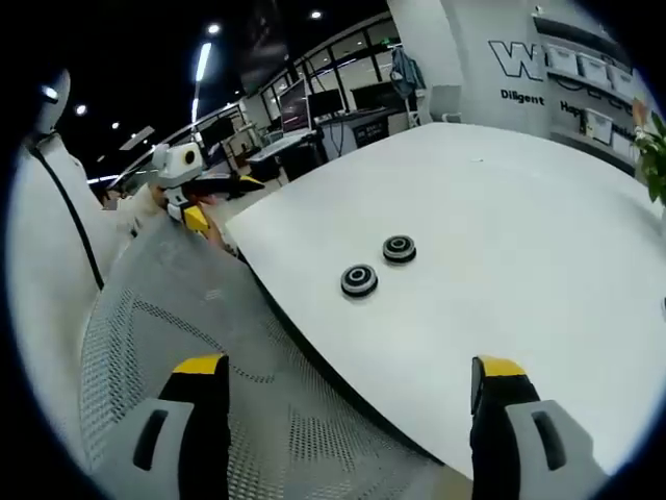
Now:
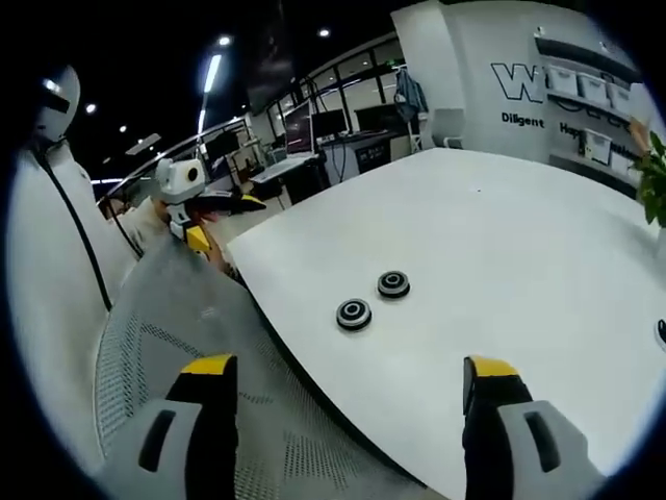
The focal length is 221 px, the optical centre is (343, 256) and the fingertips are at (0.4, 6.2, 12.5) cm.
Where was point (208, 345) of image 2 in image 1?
[208, 322]
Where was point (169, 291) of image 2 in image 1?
[165, 269]
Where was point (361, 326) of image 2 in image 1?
[367, 292]
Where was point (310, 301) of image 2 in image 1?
[313, 274]
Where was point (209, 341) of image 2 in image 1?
[207, 318]
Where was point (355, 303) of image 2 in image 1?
[360, 269]
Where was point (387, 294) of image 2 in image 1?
[393, 258]
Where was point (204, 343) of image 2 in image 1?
[203, 320]
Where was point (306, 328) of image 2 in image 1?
[309, 298]
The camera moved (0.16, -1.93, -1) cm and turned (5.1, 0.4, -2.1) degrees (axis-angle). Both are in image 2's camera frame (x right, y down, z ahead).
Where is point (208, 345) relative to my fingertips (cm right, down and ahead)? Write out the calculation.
Same point in image 1: (208, 322)
Lens distortion: too large to triangulate
Estimated depth: about 22.6 cm
Right of the camera: about -17.1 cm
Down from the camera: about 11.3 cm
From the fingertips = (right, down, depth) - fingertips = (-17.1, 11.3, 22.6) - (0.4, 6.2, 12.5) = (-17.5, 5.1, 10.1) cm
Would the fingertips close on that exact spot? no
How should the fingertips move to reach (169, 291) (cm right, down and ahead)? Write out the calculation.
Same point in image 1: (165, 269)
Lens distortion: too large to triangulate
Estimated depth: about 22.0 cm
Right of the camera: about -22.8 cm
Down from the camera: about 4.6 cm
From the fingertips = (right, down, depth) - fingertips = (-22.8, 4.6, 22.0) - (0.4, 6.2, 12.5) = (-23.2, -1.6, 9.5) cm
Would the fingertips close on that exact spot? no
